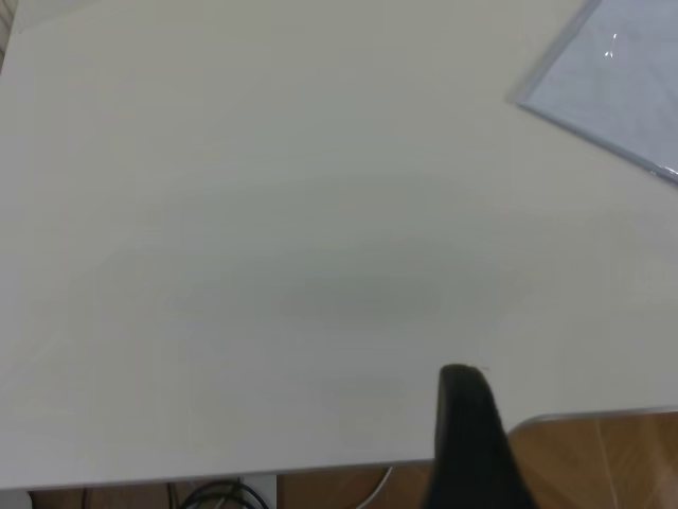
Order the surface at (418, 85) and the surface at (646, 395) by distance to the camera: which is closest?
The surface at (646, 395).
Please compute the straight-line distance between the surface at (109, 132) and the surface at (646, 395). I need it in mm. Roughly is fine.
~455 mm.
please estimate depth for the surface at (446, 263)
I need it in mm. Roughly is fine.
~482 mm.
